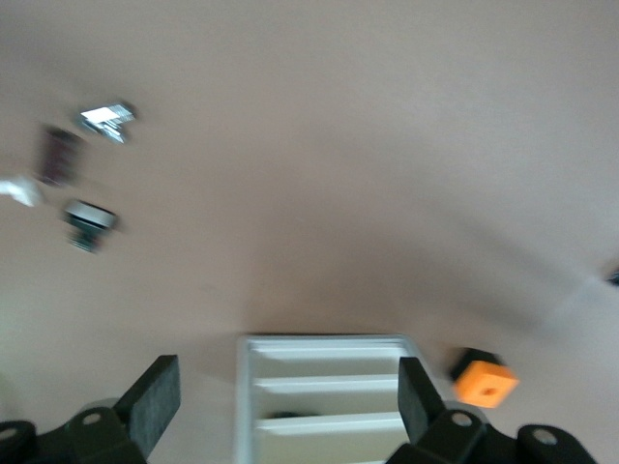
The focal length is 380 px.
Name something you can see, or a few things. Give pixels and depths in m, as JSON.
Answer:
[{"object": "metal fitting", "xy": [106, 118], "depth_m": 0.414}]

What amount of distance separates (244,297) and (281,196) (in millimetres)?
176

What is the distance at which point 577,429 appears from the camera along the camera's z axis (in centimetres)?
88.5

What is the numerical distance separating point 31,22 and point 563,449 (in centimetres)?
52.5

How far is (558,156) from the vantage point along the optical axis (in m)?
0.529

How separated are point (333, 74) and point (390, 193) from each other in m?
0.177

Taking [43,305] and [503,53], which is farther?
[43,305]

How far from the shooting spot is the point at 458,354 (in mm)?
703

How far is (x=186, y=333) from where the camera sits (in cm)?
59.6

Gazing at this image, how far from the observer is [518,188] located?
0.546 metres

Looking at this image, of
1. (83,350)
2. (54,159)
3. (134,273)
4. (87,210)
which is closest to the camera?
(54,159)

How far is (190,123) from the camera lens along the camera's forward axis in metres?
0.445

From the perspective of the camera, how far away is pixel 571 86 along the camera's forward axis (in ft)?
1.582

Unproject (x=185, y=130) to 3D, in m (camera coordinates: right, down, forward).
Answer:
(-0.153, -0.127, 0.448)

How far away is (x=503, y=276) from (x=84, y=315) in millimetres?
666

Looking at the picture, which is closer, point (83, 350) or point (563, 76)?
point (563, 76)

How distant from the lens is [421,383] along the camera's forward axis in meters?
0.128

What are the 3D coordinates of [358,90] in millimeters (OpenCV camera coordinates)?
(55, -176, 451)
